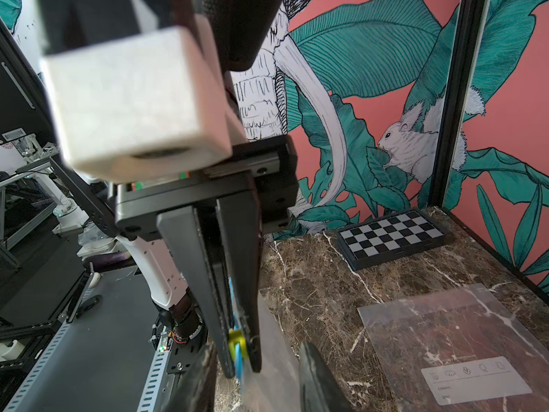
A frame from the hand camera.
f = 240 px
The chessboard lies at roughly 63 cm from the camera.
The overall length of the chessboard works out to 25 cm.
